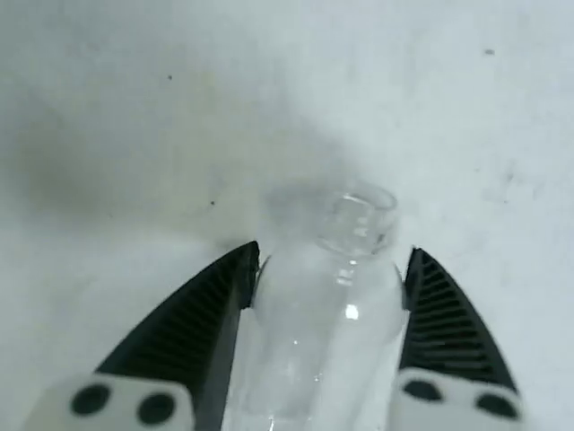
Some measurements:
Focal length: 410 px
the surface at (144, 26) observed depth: 0.106 m
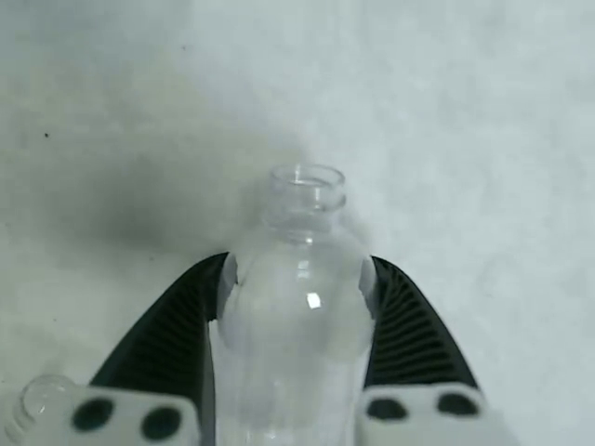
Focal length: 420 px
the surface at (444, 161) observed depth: 0.116 m
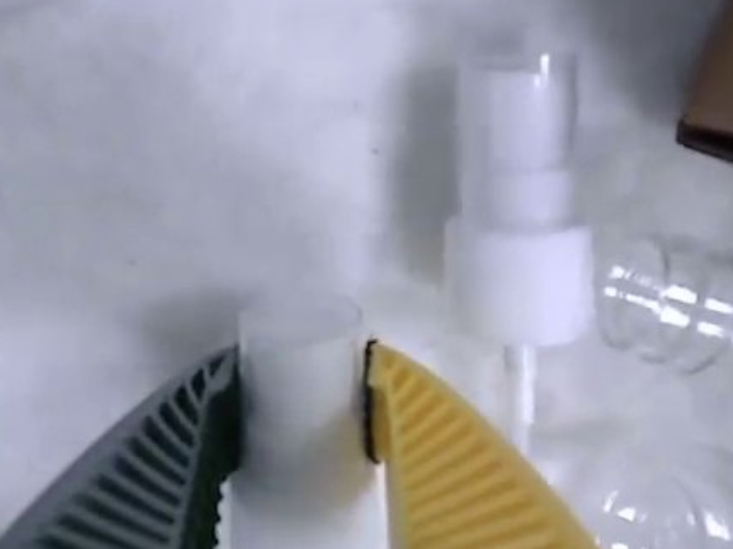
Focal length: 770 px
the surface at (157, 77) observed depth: 0.136 m
